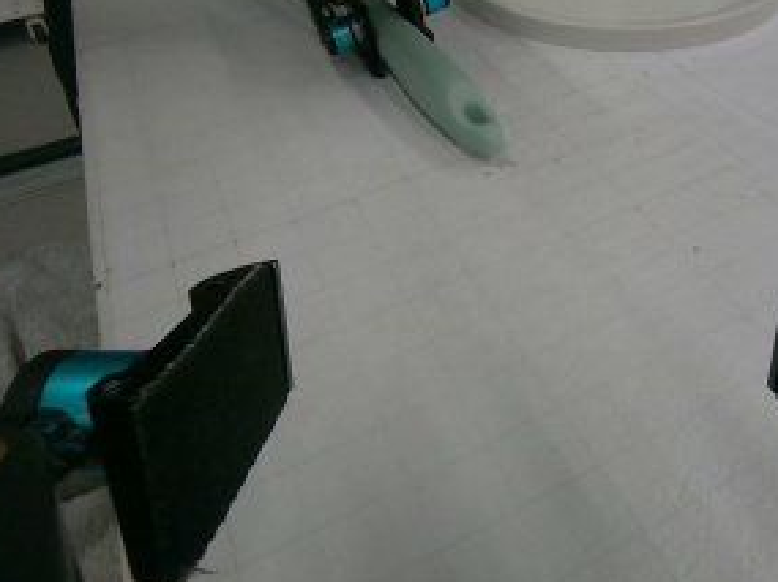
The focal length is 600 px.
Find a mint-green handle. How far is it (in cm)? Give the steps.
Position in the image: (449, 97)
Endpoints: (410, 95), (446, 58)
Size in pixels = √((446 - 410)² + (95 - 58)²) = 52 px
Real size ≈ 2.3 cm
Depth = focal length · real size / size in pixels = 600 · 2.3 / 52 = 26.5 cm
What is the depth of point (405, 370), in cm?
18.5
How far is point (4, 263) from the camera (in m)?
0.353
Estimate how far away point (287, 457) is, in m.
0.167
